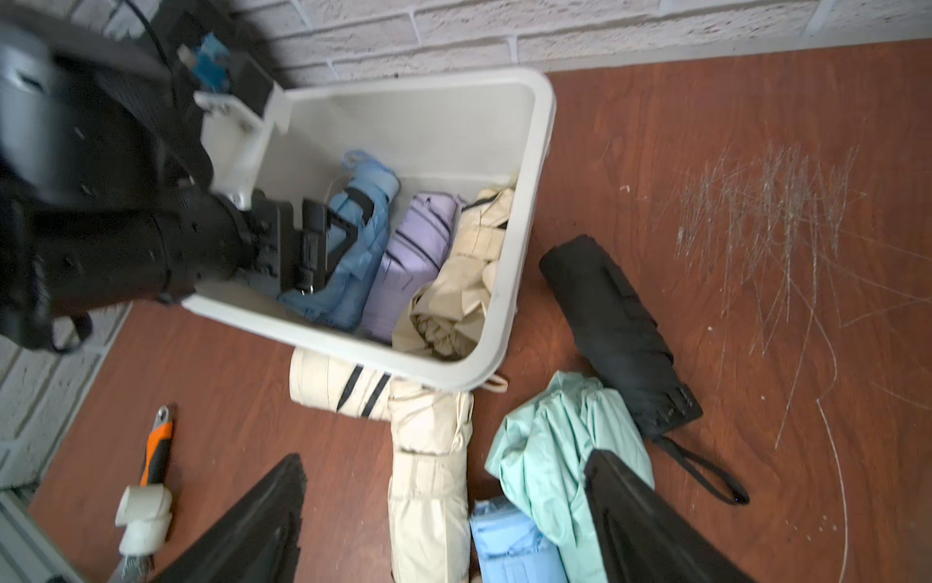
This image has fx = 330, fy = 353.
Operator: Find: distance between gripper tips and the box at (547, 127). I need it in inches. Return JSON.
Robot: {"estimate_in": 7.9}
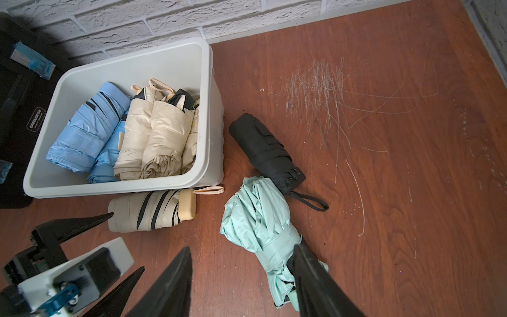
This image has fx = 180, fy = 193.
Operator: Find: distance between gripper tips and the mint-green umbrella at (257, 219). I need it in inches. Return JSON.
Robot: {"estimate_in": 6.4}
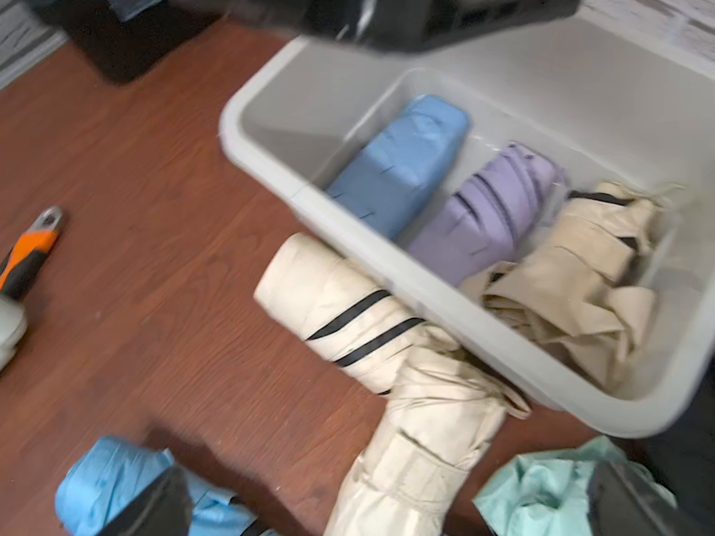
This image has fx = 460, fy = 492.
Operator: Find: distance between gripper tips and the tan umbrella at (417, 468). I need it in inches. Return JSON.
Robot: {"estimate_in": 7.3}
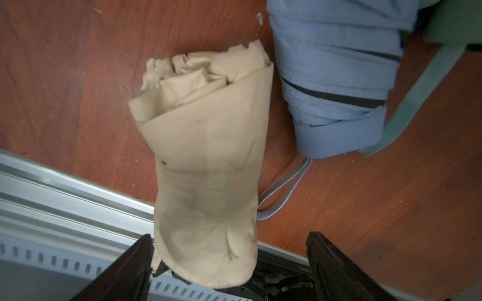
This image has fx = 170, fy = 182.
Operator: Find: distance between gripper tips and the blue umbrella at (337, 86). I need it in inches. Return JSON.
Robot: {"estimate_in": 3.8}
